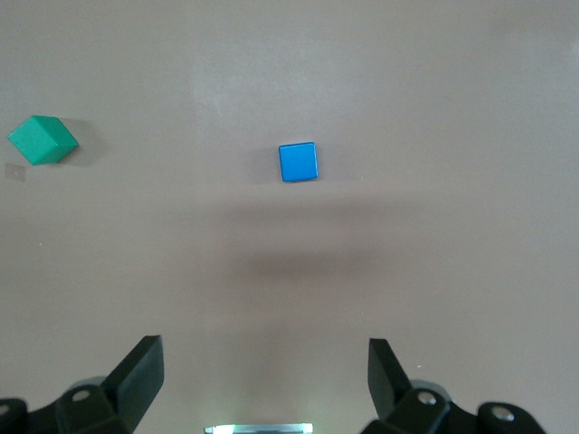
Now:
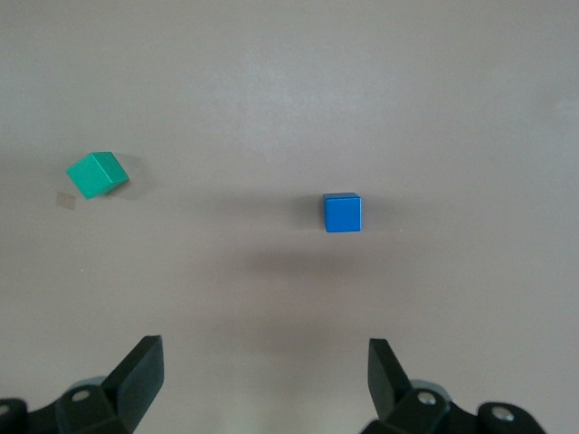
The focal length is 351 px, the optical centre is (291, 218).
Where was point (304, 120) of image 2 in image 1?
[252, 70]
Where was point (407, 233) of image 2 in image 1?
[368, 180]
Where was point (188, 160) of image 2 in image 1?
[138, 120]
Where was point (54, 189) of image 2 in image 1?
[2, 161]
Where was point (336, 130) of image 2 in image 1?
[287, 78]
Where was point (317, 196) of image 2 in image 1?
[272, 148]
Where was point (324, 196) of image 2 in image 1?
[279, 147]
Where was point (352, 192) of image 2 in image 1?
[308, 141]
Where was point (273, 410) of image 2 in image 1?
[250, 372]
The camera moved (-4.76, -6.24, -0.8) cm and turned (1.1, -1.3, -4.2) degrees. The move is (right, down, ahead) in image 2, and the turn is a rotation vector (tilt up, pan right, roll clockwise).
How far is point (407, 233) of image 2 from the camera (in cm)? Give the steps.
In image 1: (368, 180)
Lens distortion: small
Without the rotation = (368, 180) rotated by (-1.1, 1.3, 4.2) degrees = (379, 193)
Shift in y = 193 - 233 = -40 px
Pixels from centre = 193 - 218 = -25 px
Depth = (focal length · move down - pixels from centre · move ahead) / shift = (351 · (-6.24) - (-25) · (-0.8)) / (-40) = (-2190.24 - 20) / (-40) = -2210.24 / (-40) = 55.3 cm
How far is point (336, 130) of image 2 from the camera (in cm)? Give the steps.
In image 1: (287, 78)
Lens distortion: small
Without the rotation = (287, 78) rotated by (-1.1, 1.3, 4.2) degrees = (305, 86)
Shift in y = 86 - 130 = -44 px
Pixels from centre = 86 - 218 = -132 px
Depth = (focal length · move down - pixels from centre · move ahead) / shift = (351 · (-6.24) - (-132) · (-0.8)) / (-44) = (-2190.24 - 105.6) / (-44) = -2295.84 / (-44) = 52.2 cm
